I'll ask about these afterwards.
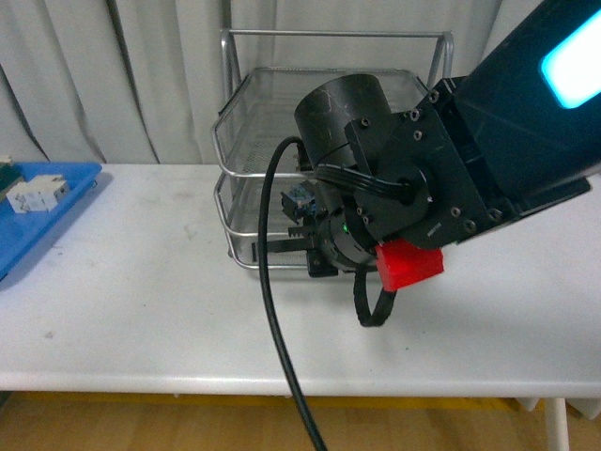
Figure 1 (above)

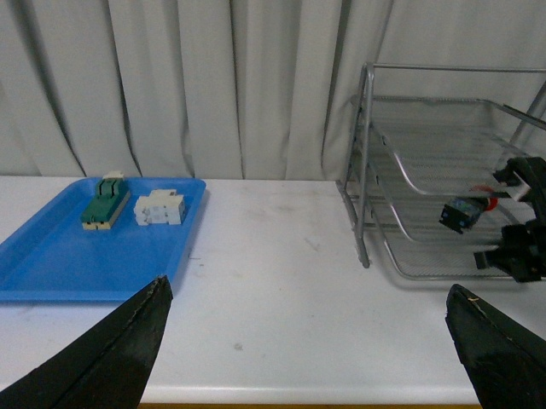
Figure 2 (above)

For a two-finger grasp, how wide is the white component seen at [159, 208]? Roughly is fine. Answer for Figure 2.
approx. 82 mm
